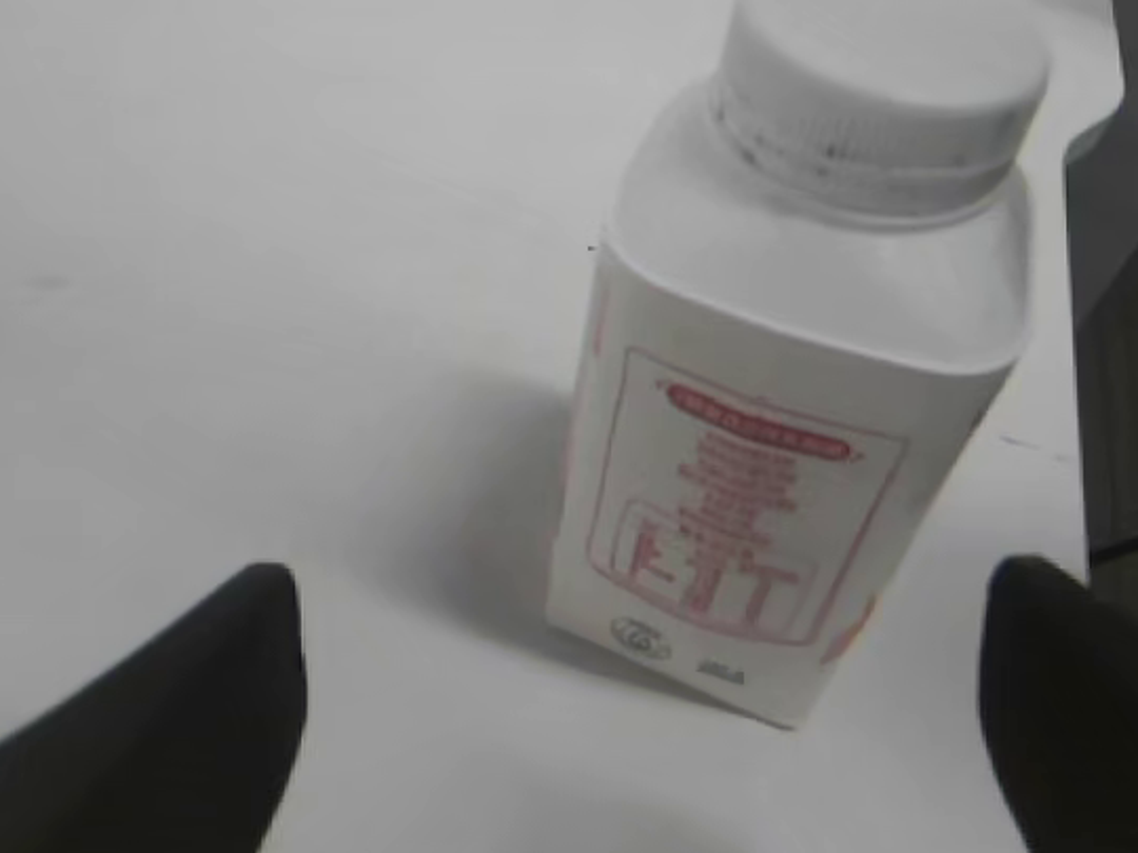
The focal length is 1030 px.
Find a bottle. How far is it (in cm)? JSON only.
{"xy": [806, 333], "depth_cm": 12.0}
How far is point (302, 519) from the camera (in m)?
0.19
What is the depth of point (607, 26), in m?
0.33
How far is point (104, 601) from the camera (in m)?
0.17
